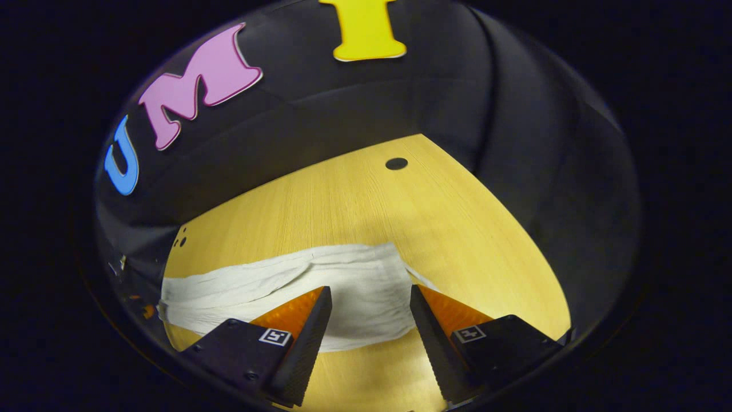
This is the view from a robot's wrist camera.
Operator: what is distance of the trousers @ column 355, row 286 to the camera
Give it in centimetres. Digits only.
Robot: 21.5
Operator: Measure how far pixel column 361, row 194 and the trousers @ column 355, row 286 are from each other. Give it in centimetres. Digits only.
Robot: 21.2
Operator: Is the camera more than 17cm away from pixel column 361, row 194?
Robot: Yes.
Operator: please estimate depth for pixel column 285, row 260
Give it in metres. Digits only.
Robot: 0.269
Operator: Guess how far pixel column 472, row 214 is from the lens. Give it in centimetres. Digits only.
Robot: 27.4
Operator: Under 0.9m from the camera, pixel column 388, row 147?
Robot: Yes.
